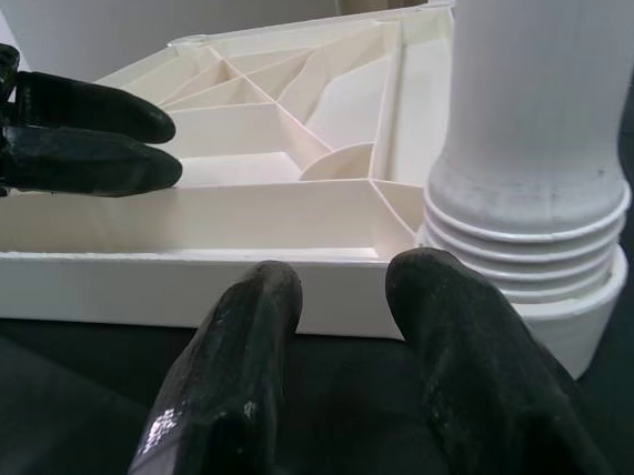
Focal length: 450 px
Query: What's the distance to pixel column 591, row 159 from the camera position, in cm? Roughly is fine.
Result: I'd estimate 9 cm.
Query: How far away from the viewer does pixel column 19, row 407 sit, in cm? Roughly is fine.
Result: About 15 cm.
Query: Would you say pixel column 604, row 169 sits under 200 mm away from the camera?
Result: Yes.
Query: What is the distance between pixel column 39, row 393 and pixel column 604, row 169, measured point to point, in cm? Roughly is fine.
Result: Estimated: 18 cm.
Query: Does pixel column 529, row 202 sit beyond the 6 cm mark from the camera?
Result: Yes.
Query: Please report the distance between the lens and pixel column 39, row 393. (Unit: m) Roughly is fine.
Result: Roughly 0.15 m.
